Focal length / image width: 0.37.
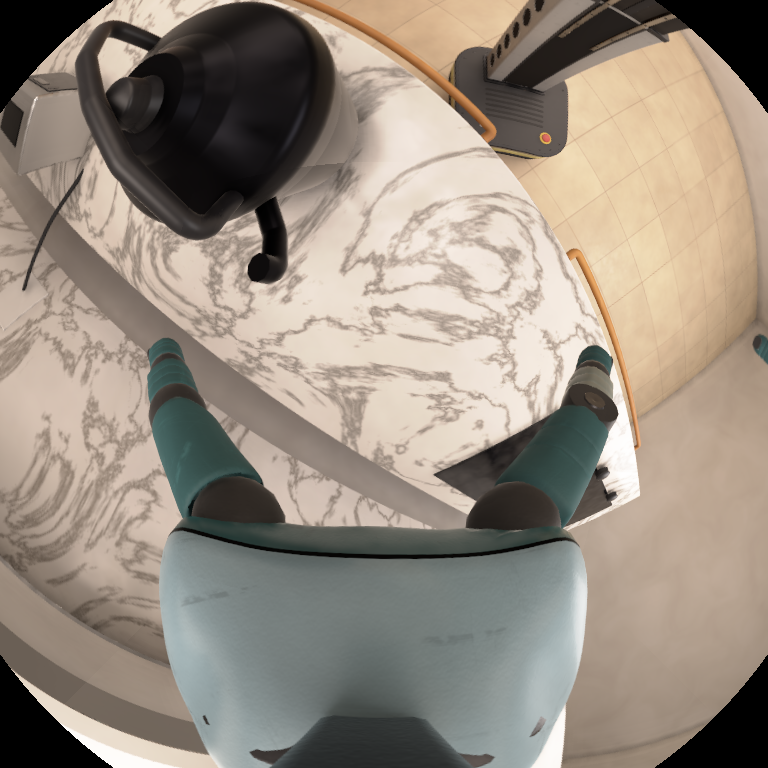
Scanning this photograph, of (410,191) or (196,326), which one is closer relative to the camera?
(410,191)

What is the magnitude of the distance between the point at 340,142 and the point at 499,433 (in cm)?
64.4

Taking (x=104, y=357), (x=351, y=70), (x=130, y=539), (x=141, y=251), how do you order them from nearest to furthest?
(x=351, y=70) < (x=130, y=539) < (x=141, y=251) < (x=104, y=357)

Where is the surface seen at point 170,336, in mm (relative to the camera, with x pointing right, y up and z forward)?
(-745, 166, 782)

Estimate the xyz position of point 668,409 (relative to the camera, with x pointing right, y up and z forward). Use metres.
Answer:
(2.428, -0.218, 1.534)

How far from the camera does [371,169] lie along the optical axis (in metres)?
0.314

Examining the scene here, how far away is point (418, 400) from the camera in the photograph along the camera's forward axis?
585 mm

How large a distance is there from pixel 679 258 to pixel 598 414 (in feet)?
6.860

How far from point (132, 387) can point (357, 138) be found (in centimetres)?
70.2

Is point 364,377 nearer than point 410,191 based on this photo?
No

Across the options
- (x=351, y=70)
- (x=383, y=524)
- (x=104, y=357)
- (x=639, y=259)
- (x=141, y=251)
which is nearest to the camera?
(x=351, y=70)

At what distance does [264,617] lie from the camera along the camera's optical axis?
23 mm

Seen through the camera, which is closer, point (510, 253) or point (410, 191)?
point (410, 191)

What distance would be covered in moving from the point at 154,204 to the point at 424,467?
763mm

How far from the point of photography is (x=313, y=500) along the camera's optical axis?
736 mm

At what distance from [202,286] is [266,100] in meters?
0.441

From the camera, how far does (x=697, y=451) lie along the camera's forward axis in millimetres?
1151

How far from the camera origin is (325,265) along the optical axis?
1.363ft

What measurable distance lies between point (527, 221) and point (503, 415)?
1.343 ft

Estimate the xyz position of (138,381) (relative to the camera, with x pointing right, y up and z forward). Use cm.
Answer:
(-60.7, 0.6, 51.5)

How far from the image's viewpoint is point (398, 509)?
116.5 cm

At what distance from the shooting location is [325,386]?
0.582 meters

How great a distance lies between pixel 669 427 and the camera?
1.462 m
